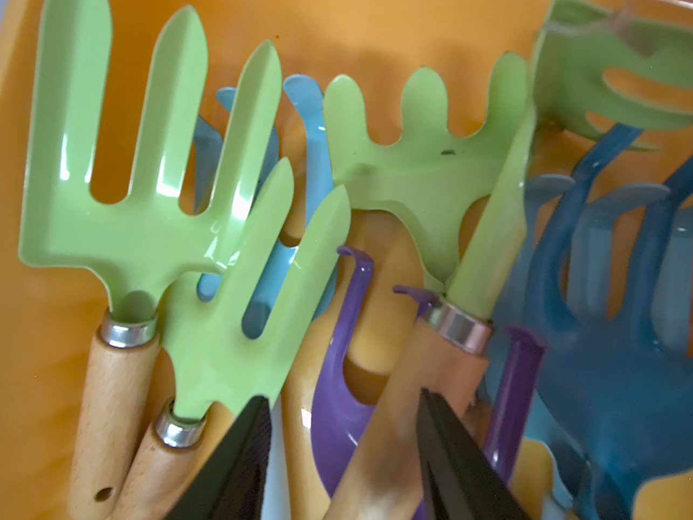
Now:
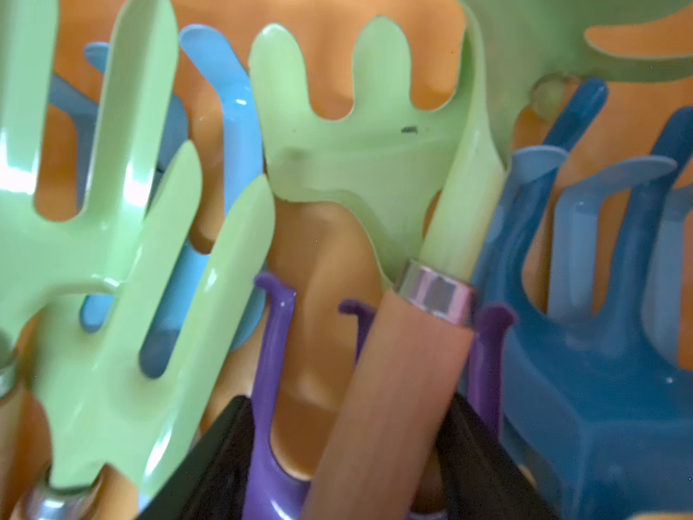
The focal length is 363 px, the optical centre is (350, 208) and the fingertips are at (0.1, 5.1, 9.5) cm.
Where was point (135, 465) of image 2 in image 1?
[235, 404]
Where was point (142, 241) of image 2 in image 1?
[245, 237]
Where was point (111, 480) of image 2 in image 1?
[215, 418]
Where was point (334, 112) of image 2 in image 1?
[386, 139]
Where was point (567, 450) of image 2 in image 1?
[581, 423]
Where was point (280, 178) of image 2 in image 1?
[351, 189]
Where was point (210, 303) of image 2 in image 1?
[296, 288]
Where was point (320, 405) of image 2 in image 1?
[377, 368]
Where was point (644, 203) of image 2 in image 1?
[660, 215]
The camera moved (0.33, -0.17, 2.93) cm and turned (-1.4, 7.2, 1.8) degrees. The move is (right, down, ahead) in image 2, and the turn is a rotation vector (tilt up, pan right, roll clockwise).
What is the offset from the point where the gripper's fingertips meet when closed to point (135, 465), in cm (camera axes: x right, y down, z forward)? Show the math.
Same point in image 1: (235, 404)
Lens distortion: small
Corrected for the turn = (235, 404) rotated by (1.4, -7.2, -1.8) degrees = (191, 406)
Parallax in y = 406 - 465 = -59 px
Pixels from centre = 406 - 208 = 198 px
Depth = (focal length · move down - pixels from centre · move ahead) / parallax = (363 · (-0.17) - 198 · 2.93) / (-59) = (-61.71 - 580.14) / (-59) = -641.85 / (-59) = 10.9 cm
Right of the camera ≈ -6.4 cm
Down from the camera ≈ 7.2 cm
From the fingertips = (right, down, depth) - fingertips = (-6.4, 7.2, 10.9) - (0.1, 5.1, 9.5) = (-6.5, 2.1, 1.4) cm
Between the fingers? no
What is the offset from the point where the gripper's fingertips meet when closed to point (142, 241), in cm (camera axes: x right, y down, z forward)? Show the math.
Same point in image 1: (245, 237)
Lens distortion: small
Corrected for the turn = (245, 237) rotated by (1.4, -7.2, -1.8) degrees = (195, 233)
Parallax in x = 195 - 142 = 53 px
Pixels from centre = 195 - 350 = -155 px
Depth = (focal length · move right - pixels from centre · move ahead) / parallax = (363 · 0.33 - (-155) · 2.93) / 53 = (119.79 - (-454.15)) / 53 = 573.94 / 53 = 10.8 cm
Right of the camera = (x - centre x) · depth / focal length = (142 - 350) · 10.8 / 363 = -6.2 cm
Down from the camera = (y - centre y) · depth / focal length = (241 - 208) · 10.8 / 363 = 1.0 cm
From the fingertips = (right, down, depth) - fingertips = (-6.2, 1.0, 10.8) - (0.1, 5.1, 9.5) = (-6.3, -4.1, 1.3) cm
Between the fingers? no
